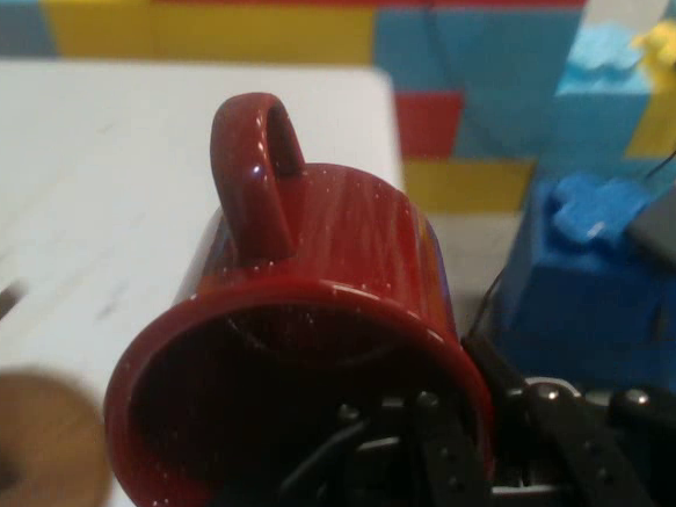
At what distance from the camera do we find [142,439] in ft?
0.547

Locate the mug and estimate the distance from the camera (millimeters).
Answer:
[313, 363], 219 millimeters

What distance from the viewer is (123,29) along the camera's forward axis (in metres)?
0.915

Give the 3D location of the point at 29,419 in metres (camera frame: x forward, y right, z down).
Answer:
(0.460, -0.201, 0.108)

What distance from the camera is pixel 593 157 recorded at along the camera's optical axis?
114.6 centimetres

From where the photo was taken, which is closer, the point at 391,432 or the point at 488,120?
the point at 391,432

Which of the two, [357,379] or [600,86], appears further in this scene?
[600,86]

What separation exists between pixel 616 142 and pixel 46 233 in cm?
88.4

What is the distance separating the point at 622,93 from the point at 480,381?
1009 mm

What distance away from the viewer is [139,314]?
0.533 m

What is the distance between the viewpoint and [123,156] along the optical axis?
2.087ft

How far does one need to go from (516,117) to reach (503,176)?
13.5cm

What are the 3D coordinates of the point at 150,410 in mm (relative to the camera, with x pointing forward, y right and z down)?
(172, -46, 38)

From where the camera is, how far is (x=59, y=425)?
461 mm

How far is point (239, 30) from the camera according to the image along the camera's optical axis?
943 millimetres

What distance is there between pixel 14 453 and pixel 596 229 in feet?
2.148

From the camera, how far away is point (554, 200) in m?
0.879

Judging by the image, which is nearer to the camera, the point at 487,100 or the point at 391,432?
the point at 391,432
